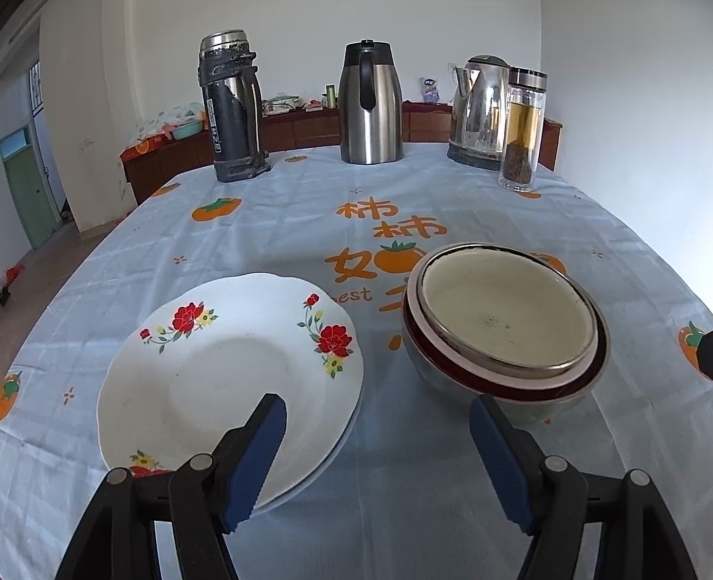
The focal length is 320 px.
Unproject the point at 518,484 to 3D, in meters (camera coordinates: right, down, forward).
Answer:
(0.042, 0.050, 0.063)

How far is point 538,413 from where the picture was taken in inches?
4.72

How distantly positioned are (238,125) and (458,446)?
2.087 ft

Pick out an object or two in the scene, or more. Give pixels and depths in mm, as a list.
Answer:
- white flowered plates (229, 367): 200 mm

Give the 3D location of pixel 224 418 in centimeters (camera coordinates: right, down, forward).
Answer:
(-8.2, 7.7, 17.1)

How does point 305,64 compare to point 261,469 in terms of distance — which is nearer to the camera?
point 261,469

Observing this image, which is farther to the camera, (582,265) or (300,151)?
(300,151)

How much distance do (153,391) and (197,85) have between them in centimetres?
297.0

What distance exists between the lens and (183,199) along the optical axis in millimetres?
563

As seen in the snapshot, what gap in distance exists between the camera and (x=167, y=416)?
0.550 ft

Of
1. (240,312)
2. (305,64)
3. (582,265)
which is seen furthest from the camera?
(305,64)

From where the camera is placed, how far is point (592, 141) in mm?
1535

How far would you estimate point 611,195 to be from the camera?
57.36 inches

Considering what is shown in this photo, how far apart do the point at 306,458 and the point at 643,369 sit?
0.269 metres

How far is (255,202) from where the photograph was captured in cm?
47.9

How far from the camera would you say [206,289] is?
23.0cm

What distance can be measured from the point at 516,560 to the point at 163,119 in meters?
3.089

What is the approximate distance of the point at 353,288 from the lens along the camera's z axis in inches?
11.07
